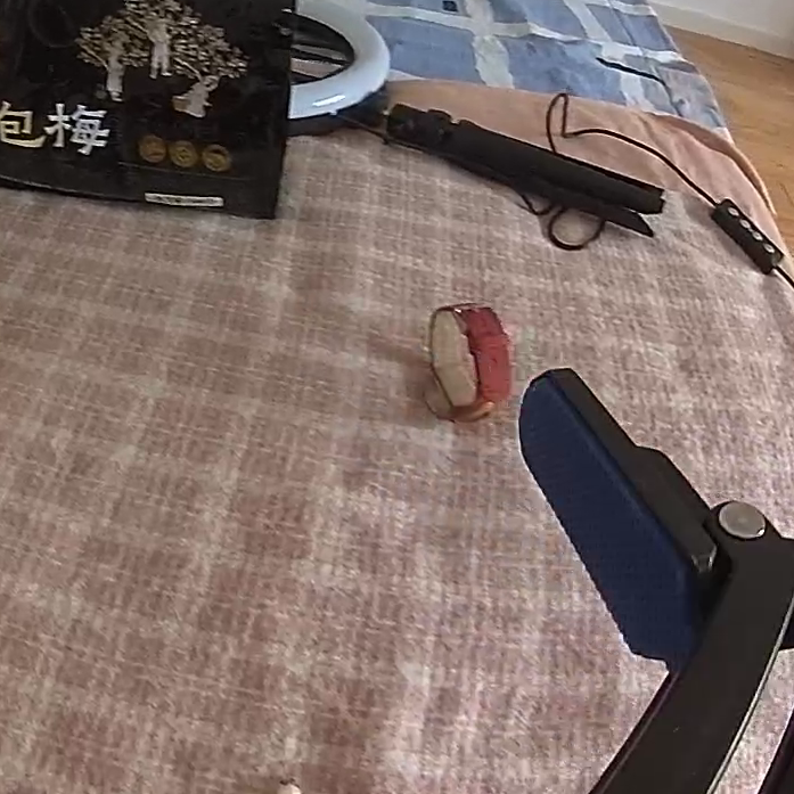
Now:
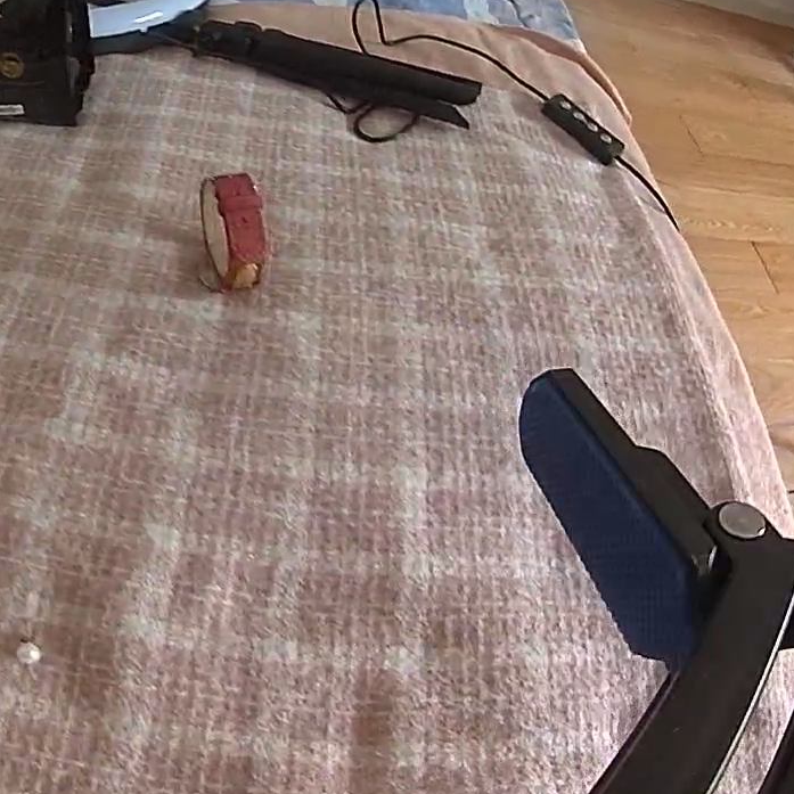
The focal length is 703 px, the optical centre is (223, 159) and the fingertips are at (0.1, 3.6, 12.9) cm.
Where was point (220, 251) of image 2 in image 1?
[456, 380]
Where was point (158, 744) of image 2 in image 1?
out of view
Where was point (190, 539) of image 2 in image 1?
[440, 674]
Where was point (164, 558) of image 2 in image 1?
[417, 694]
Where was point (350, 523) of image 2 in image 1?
[576, 648]
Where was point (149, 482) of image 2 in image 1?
[400, 622]
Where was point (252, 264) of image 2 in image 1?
[494, 401]
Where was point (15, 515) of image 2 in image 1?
[269, 661]
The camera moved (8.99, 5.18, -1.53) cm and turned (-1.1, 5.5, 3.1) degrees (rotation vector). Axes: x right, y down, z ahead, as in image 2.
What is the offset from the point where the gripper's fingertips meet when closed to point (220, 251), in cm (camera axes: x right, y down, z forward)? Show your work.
Match in image 1: (456, 380)
Lens distortion: too large to triangulate
Depth: about 35.3 cm
Right of the camera = (x - centre x) * depth / focal length = (220 - 223) * 35.3 / 703 = -0.2 cm
Down from the camera = (y - centre y) * depth / focal length = (251 - 159) * 35.3 / 703 = 4.6 cm
Offset = (right, down, depth) - fingertips = (-0.2, 4.6, 35.3) - (0.1, 3.6, 12.9) = (-0.3, 1.0, 22.4) cm
Is that point where the fingertips would close? no
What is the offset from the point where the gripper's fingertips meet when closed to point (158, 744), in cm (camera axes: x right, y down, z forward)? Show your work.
Match in image 1: out of view, so can't triangulate
Depth: about 17.8 cm
Right of the camera: about -2.2 cm
Down from the camera: about 20.1 cm
Offset = (right, down, depth) - fingertips = (-2.2, 20.1, 17.8) - (0.1, 3.6, 12.9) = (-2.3, 16.5, 4.9) cm
Is that point where the fingertips would close? no
